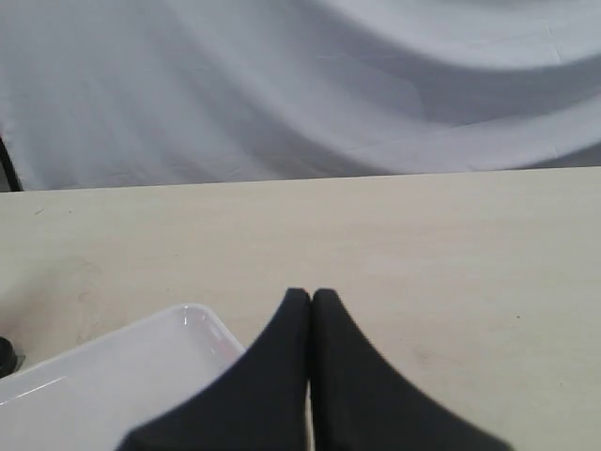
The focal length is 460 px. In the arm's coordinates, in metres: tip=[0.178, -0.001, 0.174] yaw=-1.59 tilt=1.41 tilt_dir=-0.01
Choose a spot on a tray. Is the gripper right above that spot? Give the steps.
Tray: pixel (114, 361)
Spot straight below the gripper: below the picture
Gap right in the picture: about -0.171 m
Gap up in the picture: about 0.193 m
Picture right, in the arm's axes = (cos(yaw), sin(yaw)) = (cos(-1.59), sin(-1.59)) = (-0.019, -1.000)
Picture up, in the arm's axes = (-sin(yaw), cos(yaw)) = (1.000, -0.019)
Move = gap right * picture right + gap up * picture up = -0.171 * (-0.019, -1.000) + 0.193 * (1.000, -0.019) = (0.196, 0.167) m
Target = tip + move = (0.178, -0.001) + (0.196, 0.167) = (0.374, 0.166) m
Length of the move = sqrt(0.196^2 + 0.167^2) = 0.257 m
Lined up (within 0.02 m)? 0.257 >= 0.02, so no
